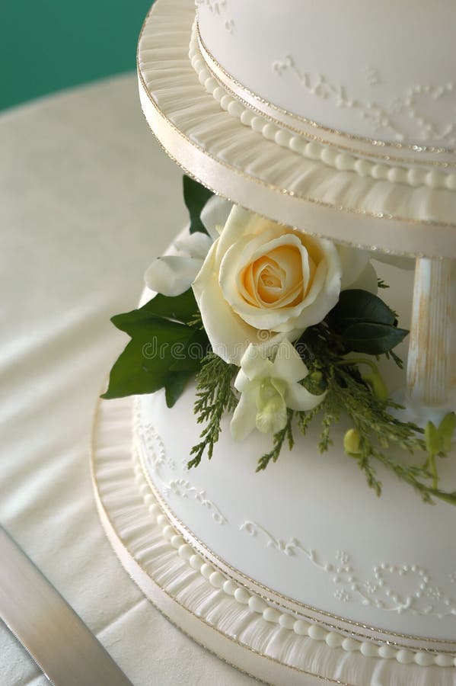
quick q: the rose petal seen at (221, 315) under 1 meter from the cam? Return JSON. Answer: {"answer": true}
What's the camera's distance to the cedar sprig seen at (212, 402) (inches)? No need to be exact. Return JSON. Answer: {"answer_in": 25}
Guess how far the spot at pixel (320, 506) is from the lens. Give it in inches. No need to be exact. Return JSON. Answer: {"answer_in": 24}
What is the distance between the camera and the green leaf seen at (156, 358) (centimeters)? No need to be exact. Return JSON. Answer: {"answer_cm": 68}
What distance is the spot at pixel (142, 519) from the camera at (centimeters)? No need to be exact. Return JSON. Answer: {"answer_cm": 71}
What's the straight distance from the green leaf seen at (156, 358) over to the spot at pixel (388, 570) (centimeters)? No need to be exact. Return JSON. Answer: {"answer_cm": 16}
